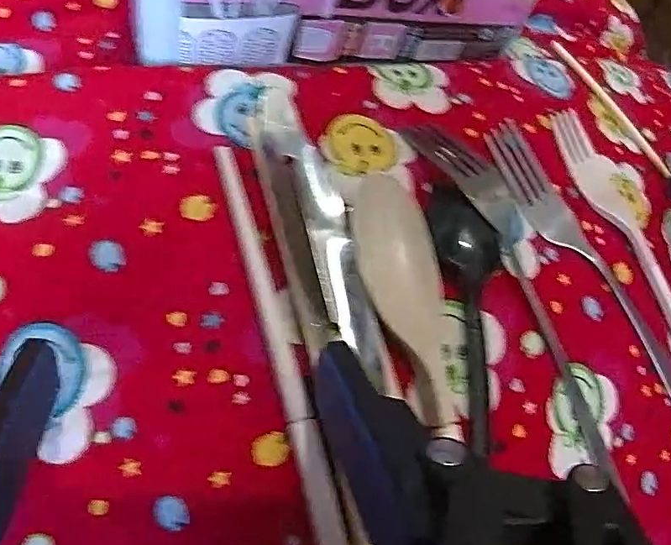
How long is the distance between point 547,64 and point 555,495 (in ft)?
0.76

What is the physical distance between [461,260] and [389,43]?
98 mm

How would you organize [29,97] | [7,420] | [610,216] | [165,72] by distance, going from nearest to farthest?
[7,420] → [29,97] → [165,72] → [610,216]

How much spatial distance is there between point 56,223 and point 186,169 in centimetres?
4.4

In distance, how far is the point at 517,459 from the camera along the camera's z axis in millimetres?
150

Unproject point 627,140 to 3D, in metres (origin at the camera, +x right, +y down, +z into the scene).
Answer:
(0.162, -0.062, 0.242)

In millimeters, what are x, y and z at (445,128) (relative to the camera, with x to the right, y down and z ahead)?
(46, -55, 198)

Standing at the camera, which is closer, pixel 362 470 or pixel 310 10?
pixel 362 470

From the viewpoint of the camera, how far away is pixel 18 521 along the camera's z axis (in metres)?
0.10

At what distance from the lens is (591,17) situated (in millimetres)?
311

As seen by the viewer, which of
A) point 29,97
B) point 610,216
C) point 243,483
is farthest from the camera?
point 610,216

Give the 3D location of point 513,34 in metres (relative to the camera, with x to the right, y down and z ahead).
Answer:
(0.096, -0.113, 0.232)

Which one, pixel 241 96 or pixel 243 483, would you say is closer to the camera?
pixel 243 483

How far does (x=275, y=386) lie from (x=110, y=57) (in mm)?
151

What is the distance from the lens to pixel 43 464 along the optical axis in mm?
112

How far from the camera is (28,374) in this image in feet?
0.29

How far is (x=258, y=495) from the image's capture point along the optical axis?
12.8 centimetres

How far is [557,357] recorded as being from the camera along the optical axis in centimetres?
16.9

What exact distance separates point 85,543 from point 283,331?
0.08m

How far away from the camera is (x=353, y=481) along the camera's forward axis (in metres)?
0.10

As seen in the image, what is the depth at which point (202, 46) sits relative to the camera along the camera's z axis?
0.17m

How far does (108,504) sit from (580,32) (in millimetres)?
375

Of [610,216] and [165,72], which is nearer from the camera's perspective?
[165,72]
